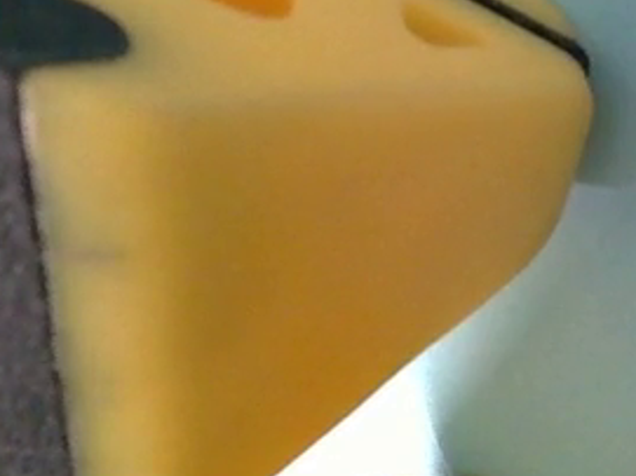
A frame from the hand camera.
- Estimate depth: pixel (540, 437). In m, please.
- around 0.082 meters
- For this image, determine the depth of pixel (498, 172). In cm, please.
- around 5.5 centimeters
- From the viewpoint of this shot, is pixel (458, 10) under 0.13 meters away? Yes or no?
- yes
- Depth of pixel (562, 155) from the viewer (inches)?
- around 2.4 inches
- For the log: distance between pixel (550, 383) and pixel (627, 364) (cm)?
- around 0.9 centimeters
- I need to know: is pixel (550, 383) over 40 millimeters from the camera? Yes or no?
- yes
